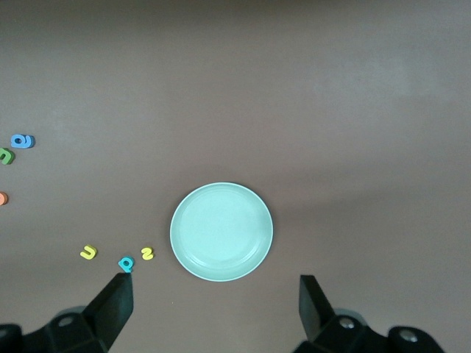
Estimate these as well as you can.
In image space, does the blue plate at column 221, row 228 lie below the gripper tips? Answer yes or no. no
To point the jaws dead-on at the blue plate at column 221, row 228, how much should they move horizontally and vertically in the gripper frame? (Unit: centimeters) left by 1.6; down by 8.8
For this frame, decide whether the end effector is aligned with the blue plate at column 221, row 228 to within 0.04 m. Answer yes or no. no
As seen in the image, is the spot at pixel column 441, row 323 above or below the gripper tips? below
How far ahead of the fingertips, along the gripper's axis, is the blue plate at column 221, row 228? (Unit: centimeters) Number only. 39.8
